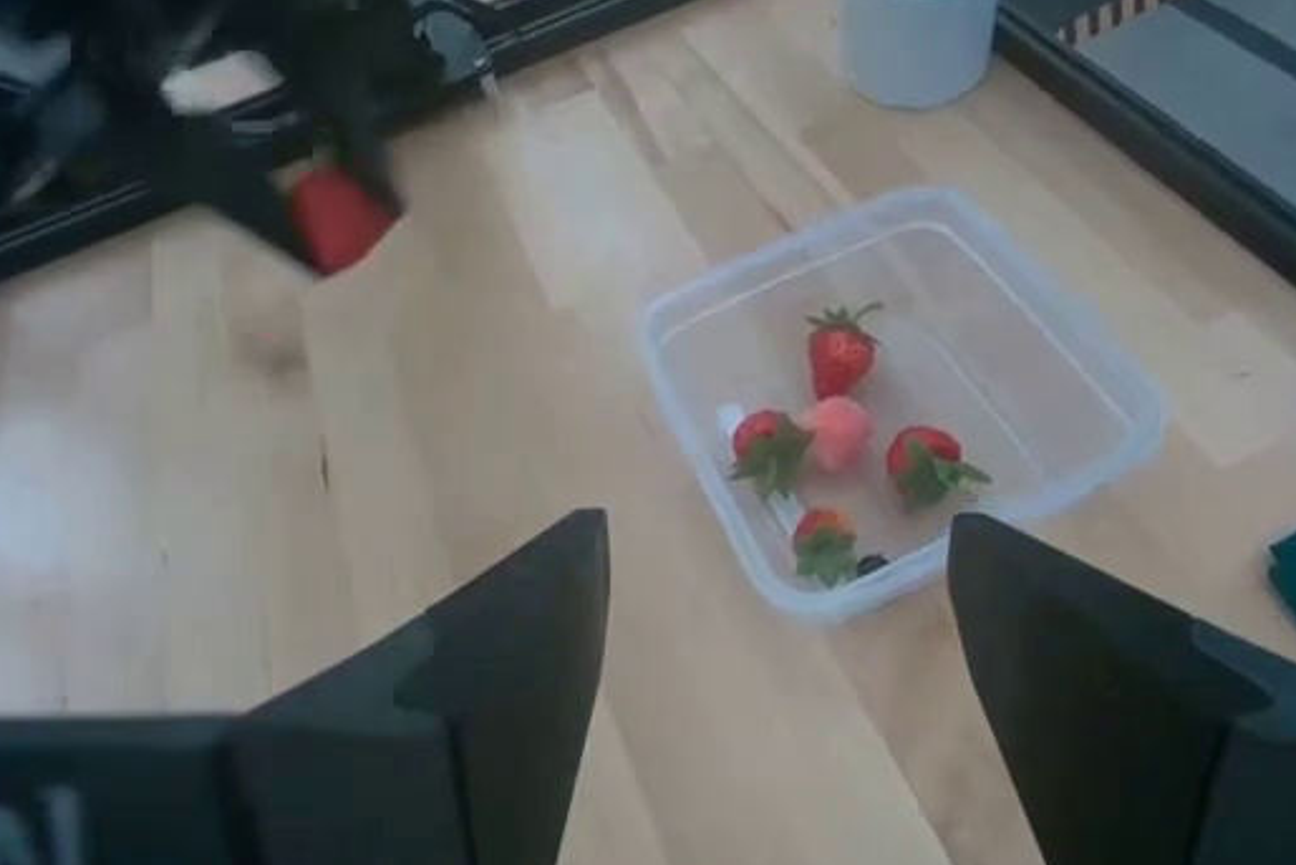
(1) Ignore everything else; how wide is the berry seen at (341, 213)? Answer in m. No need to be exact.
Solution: 0.04 metres.
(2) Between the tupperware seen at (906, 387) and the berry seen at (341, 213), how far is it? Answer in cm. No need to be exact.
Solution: 26 centimetres.
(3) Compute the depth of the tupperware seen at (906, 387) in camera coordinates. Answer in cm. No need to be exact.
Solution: 40 centimetres.
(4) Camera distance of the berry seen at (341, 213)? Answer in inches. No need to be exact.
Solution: 11 inches.
